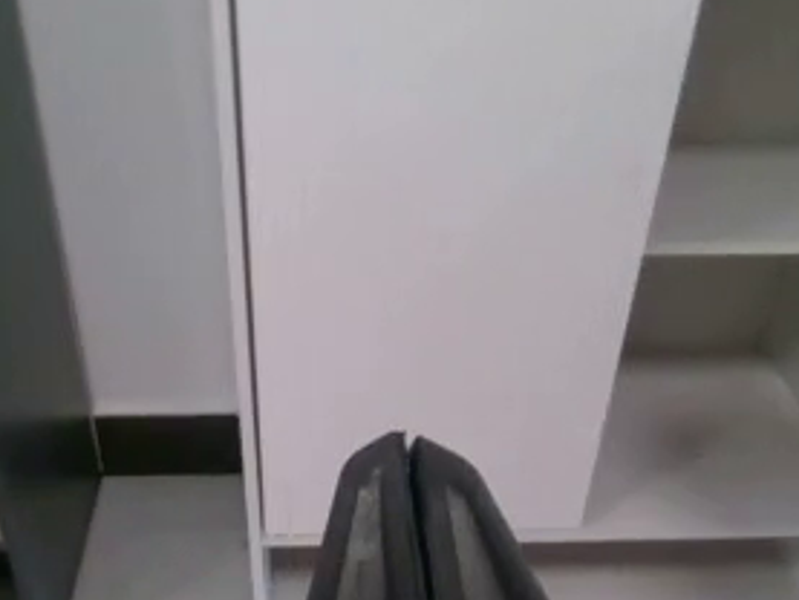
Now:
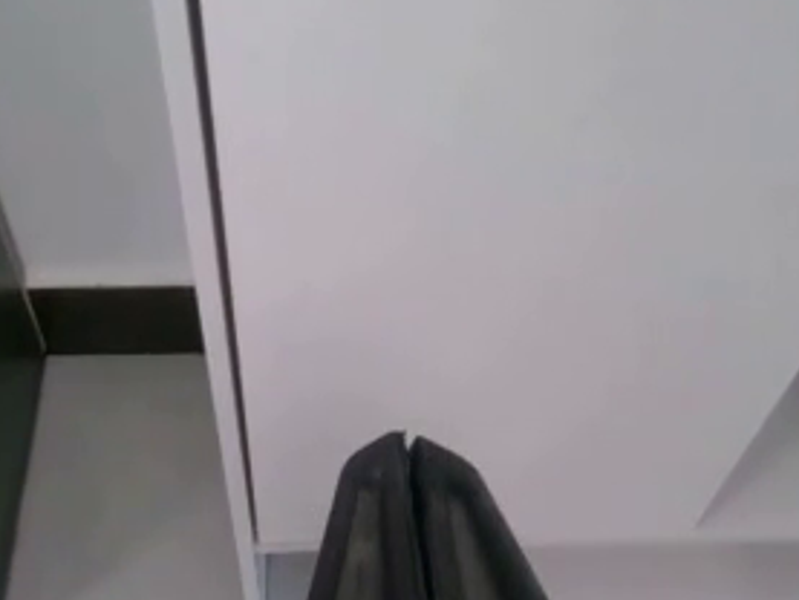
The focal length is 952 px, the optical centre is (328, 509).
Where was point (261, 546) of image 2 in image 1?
[268, 542]
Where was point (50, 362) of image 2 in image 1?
[105, 480]
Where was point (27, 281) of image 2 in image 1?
[95, 410]
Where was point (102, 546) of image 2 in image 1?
out of view
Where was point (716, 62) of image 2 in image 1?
[514, 168]
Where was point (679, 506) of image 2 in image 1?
[566, 504]
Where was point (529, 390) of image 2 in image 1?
[443, 397]
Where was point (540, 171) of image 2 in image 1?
[428, 235]
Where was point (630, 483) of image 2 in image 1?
[526, 482]
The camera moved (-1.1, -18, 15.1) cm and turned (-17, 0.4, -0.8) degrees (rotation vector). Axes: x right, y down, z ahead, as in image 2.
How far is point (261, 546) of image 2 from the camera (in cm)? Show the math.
In image 1: (268, 542)
Lens distortion: small
Corrected for the turn = (268, 542) rotated by (17, -0.4, 0.8) degrees = (261, 253)
Shift in y = 253 - 546 = -293 px
Pixels from centre = 253 - 509 = -256 px
Depth = (focal length * move down - pixels from centre * move ahead) / shift = (952 * (-18) - (-256) * 15.1) / (-293) = (-17136 - (-3865.6)) / (-293) = -13270.4 / (-293) = 45.3 cm
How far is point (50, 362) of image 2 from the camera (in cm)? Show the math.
In image 1: (105, 480)
Lens distortion: small
Corrected for the turn = (105, 480) rotated by (17, -0.4, 0.8) degrees = (88, 182)
Shift in y = 182 - 362 = -180 px
Pixels from centre = 182 - 509 = -327 px
Depth = (focal length * move down - pixels from centre * move ahead) / shift = (952 * (-18) - (-327) * 15.1) / (-180) = (-17136 - (-4937.7)) / (-180) = -12198.3 / (-180) = 67.8 cm
